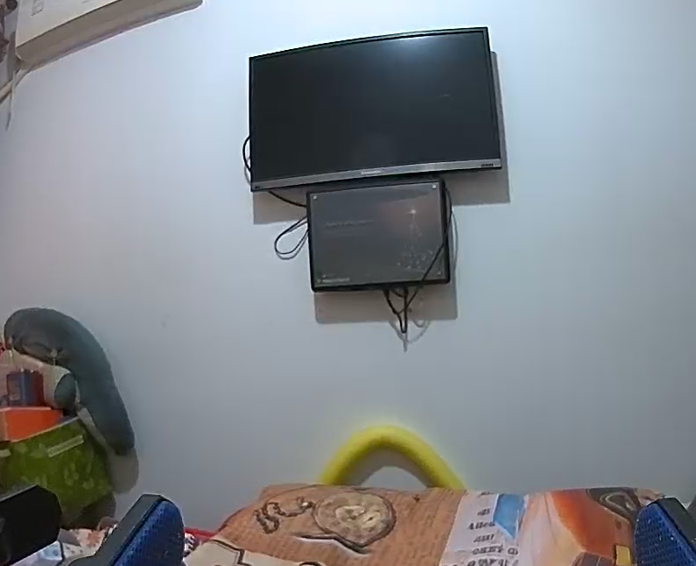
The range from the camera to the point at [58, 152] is 71.6 inches.
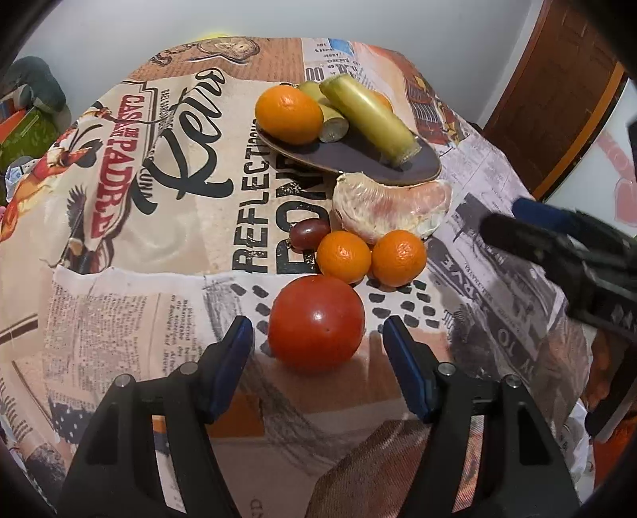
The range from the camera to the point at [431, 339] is 5.4 inches.
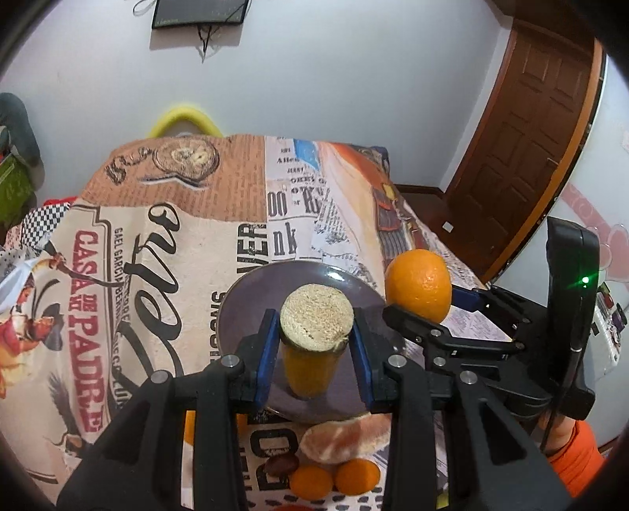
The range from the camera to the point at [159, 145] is 13.6 inches.
